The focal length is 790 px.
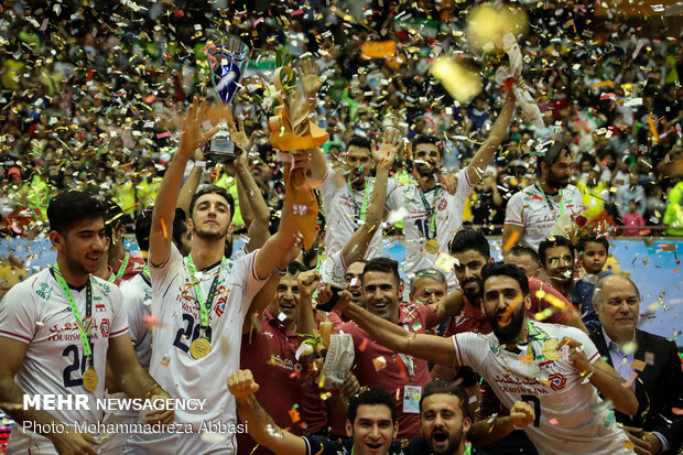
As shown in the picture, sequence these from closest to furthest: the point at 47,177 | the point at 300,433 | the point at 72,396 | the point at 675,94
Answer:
the point at 72,396
the point at 300,433
the point at 47,177
the point at 675,94

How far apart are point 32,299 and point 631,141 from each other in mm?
8574

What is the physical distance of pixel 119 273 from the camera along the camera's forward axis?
564 centimetres

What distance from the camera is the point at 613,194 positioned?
9.66m

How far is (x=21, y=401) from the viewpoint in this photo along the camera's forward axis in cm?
362

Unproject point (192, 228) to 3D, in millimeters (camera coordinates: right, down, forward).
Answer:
(-923, 7, 4879)

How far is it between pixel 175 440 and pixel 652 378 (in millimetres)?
3025

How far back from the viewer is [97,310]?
408 cm

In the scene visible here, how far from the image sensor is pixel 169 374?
13.4ft

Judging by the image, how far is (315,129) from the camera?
12.3 ft

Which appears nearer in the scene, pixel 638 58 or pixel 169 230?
pixel 169 230

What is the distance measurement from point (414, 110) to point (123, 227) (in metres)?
5.49

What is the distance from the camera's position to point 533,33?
11.5m

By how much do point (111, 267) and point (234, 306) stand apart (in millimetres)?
1837

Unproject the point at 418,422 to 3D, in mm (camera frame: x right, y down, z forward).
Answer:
(466, 1188, 4809)

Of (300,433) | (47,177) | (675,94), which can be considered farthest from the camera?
(675,94)

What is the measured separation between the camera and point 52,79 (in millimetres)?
10680

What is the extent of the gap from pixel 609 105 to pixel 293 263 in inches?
271

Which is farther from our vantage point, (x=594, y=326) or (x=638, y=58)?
(x=638, y=58)

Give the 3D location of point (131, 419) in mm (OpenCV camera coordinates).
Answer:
(-1177, 1075, 4426)

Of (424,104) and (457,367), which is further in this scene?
(424,104)

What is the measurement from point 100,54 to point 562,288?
7.67 meters

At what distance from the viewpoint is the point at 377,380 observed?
4836 mm
